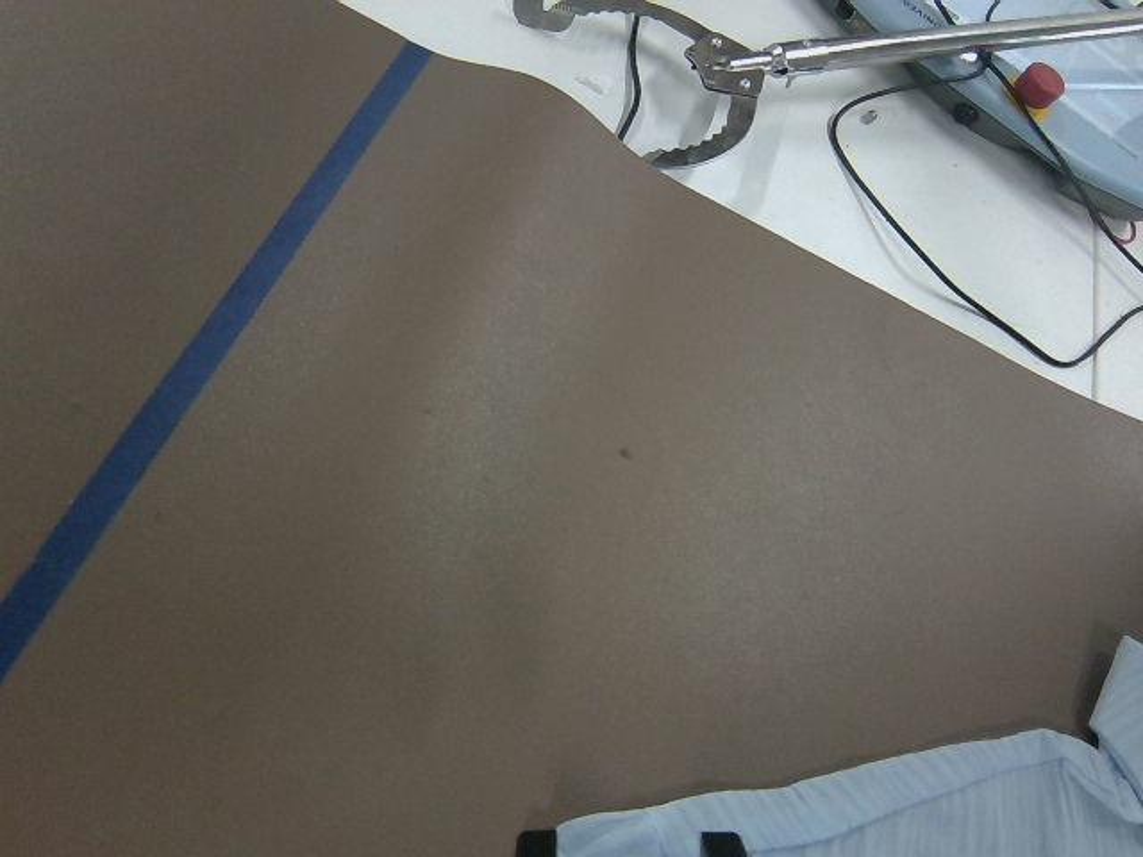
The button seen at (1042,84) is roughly 2.8 cm across.
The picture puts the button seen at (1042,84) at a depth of 52.6 cm.
